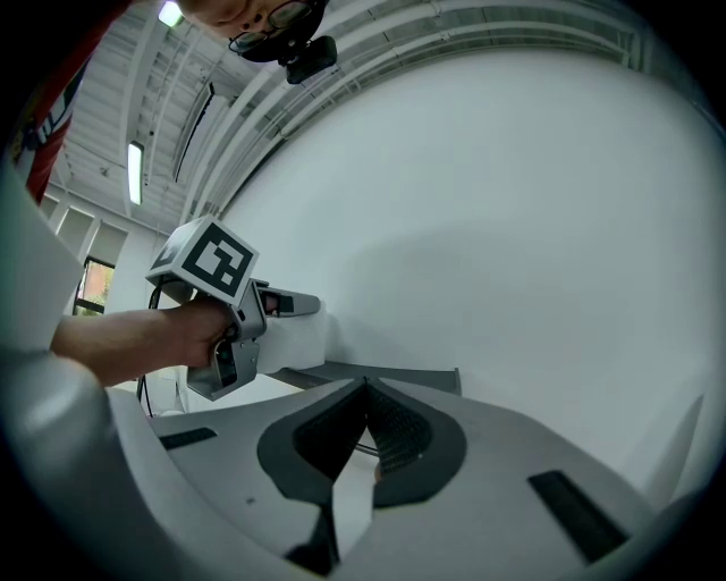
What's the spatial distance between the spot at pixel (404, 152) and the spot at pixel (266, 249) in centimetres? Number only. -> 54.4
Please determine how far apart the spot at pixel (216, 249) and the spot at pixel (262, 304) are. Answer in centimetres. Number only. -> 8.1
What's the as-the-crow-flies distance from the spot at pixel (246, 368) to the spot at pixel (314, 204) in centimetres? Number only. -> 45.8
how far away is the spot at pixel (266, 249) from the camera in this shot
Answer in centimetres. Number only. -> 57.2
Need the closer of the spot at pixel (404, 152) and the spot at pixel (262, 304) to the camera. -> spot at pixel (262, 304)
